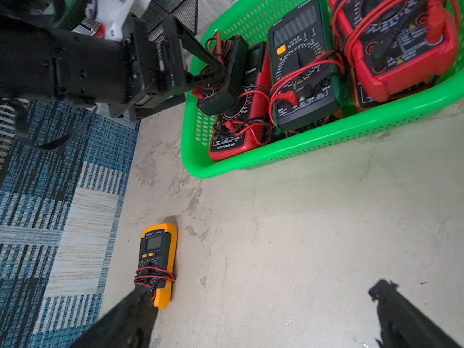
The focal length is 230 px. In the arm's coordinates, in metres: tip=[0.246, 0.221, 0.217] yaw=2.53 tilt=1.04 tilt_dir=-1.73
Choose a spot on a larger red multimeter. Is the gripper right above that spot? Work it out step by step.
Larger red multimeter: pixel (402, 46)
Going straight down, the gripper lands at: (379, 289)
Error right in the image ≈ 0.073 m
Error up in the image ≈ 0.176 m
Image right, in the arm's axes = (cos(yaw), sin(yaw)) = (cos(2.53), sin(2.53)) = (-0.819, 0.574)
Image up, in the arm's axes = (-sin(yaw), cos(yaw)) = (-0.574, -0.819)
Move = error right * image right + error up * image up = 0.073 * (-0.819, 0.574) + 0.176 * (-0.574, -0.819) = (-0.161, -0.102) m
Goal = tip + move = (0.246, 0.221) + (-0.161, -0.102) = (0.085, 0.119) m
Distance to move = sqrt((-0.161)^2 + (-0.102)^2) = 0.191 m
Lined up (within 0.02 m)? 0.191 >= 0.02, so no
